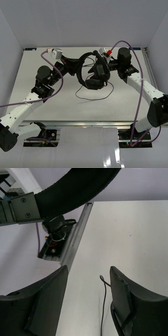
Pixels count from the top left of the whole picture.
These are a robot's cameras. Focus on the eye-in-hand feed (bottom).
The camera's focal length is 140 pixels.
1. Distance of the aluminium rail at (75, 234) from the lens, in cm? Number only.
64.2
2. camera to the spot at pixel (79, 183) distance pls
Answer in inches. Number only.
4.7
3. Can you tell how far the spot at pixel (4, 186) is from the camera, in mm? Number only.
1730
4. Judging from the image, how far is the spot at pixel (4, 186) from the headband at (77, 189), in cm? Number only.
200.6
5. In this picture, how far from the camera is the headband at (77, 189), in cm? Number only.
12.3
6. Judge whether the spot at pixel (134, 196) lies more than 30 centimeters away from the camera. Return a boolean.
true
